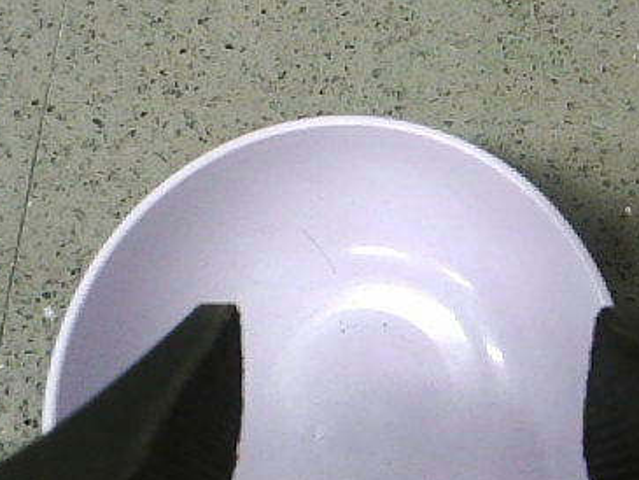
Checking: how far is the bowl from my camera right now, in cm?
Roughly 24.5 cm.
